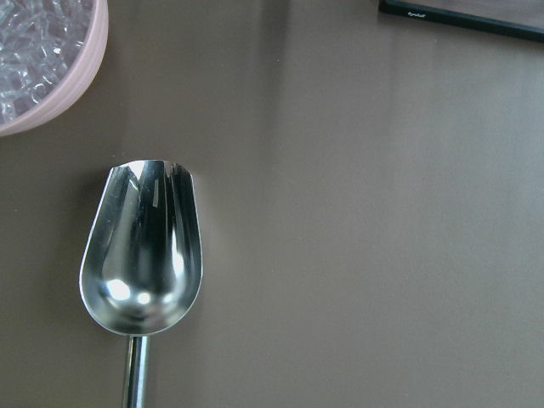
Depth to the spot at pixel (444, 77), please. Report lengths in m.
roughly 0.371 m
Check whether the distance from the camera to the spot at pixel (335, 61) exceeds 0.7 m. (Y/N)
N
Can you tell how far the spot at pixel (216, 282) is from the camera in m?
roughly 0.362 m
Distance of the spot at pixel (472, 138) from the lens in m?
roughly 0.373 m
